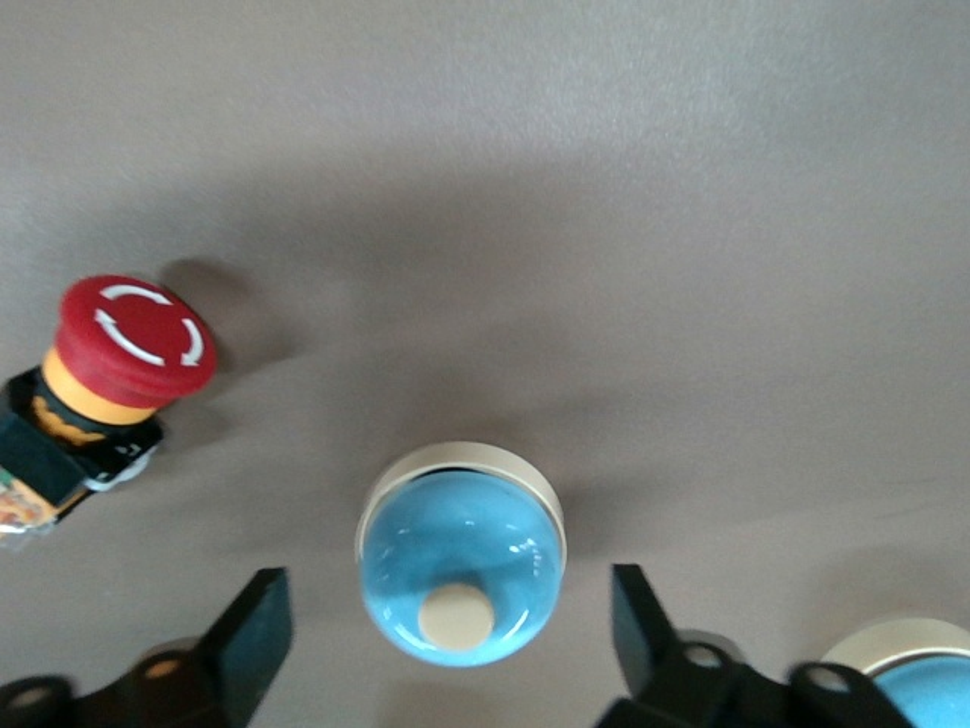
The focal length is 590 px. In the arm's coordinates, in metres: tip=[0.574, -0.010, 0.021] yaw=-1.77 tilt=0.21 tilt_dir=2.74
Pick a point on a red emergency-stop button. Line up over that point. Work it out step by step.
Red emergency-stop button: pixel (129, 340)
Going straight down, the gripper lands at: (449, 580)
Gap right in the picture ~ -0.075 m
Gap up in the picture ~ 0.070 m
Picture right, in the arm's axes = (cos(yaw), sin(yaw)) = (cos(-1.77), sin(-1.77)) = (-0.198, -0.980)
Picture up, in the arm's axes = (-sin(yaw), cos(yaw)) = (0.980, -0.198)
Move = gap right * picture right + gap up * picture up = -0.075 * (-0.198, -0.980) + 0.070 * (0.980, -0.198) = (0.083, 0.060) m
New position = tip + move = (0.574, -0.010) + (0.083, 0.060) = (0.657, 0.050) m
Length of the move = sqrt(0.083**2 + 0.060**2) = 0.102 m
Lined up already (within 0.02 m)? 0.102 >= 0.02, so no
